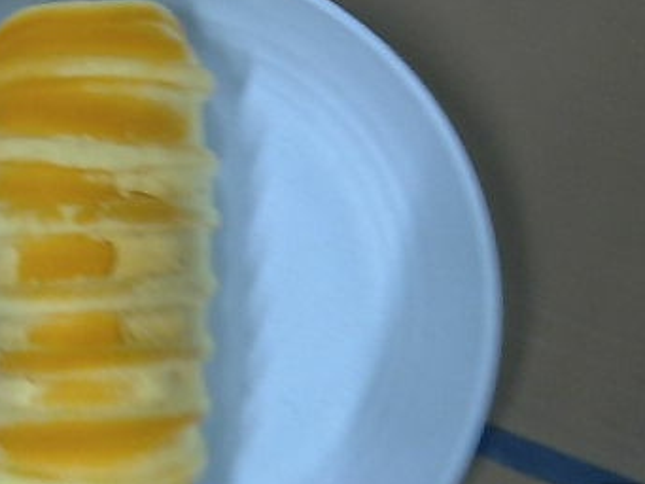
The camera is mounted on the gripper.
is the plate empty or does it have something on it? has something on it
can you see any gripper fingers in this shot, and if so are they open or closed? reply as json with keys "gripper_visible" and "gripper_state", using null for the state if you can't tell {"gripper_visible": false, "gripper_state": null}
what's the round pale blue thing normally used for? serving or holding food
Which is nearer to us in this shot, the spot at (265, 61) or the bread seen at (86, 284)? bread seen at (86, 284)
